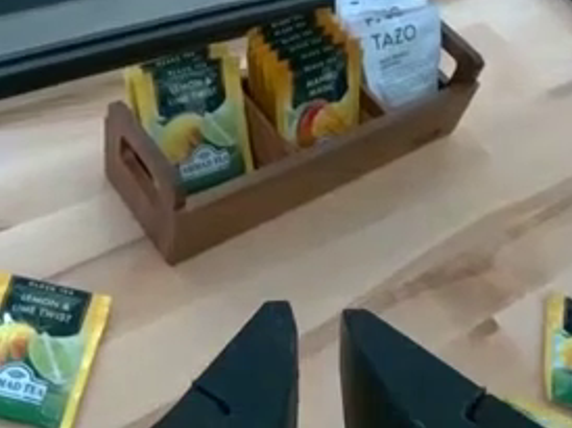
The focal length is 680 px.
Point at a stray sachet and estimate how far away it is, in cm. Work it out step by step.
Position in the image: (15, 378)
Edges: (6, 418), (40, 282)
Span in pixels = √((40 - 6)² + (418 - 282)²) = 140 px
Physical span ≈ 7.2 cm
Distance = focal length · physical span / span in pixels = 680 · 7.2 / 140 = 35.0 cm
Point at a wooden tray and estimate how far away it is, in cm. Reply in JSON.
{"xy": [191, 222], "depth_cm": 36.5}
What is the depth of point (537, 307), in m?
0.417
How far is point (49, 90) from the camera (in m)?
0.447
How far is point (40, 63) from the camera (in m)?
0.434
